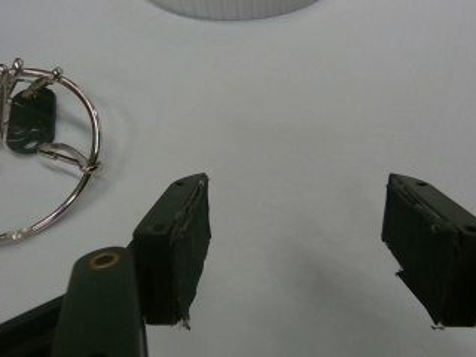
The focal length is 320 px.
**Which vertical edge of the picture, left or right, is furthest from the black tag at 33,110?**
right

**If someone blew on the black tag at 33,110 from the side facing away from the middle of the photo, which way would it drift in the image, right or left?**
right

